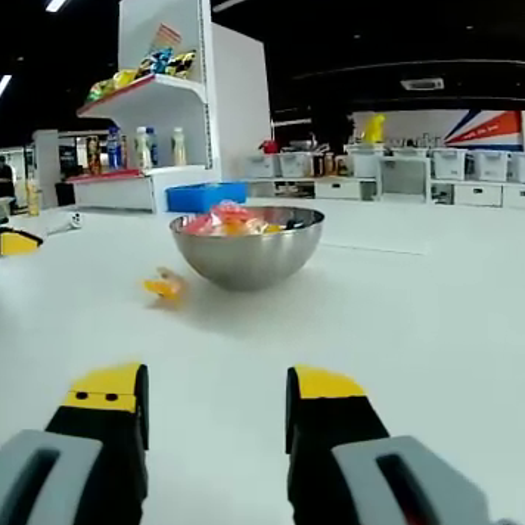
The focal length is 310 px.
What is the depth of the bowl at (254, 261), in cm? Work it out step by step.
Actual span ≈ 15.4 cm
Edges: (185, 257), (319, 241)
Apparent span = √((319 - 185)² + (257 - 241)²) = 135 px
Depth = focal length × actual span / apparent span = 310 × 15.4 / 135 = 35.4 cm
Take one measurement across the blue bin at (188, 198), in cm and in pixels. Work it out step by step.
Actual span ≈ 31.4 cm
Edges: (168, 202), (247, 192)
Apparent span = √((247 - 168)² + (202 - 192)²) = 80 px
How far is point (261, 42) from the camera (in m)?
3.97
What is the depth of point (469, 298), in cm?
27.4
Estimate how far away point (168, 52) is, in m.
1.19
